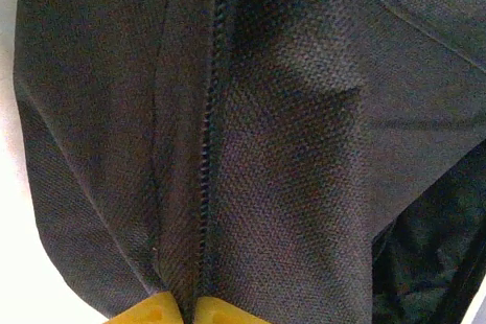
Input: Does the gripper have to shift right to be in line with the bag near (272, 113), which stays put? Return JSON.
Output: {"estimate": true}
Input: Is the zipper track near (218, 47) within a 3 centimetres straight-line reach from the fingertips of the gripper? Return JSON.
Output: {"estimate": false}
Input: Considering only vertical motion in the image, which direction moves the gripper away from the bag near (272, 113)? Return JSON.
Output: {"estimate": "down"}
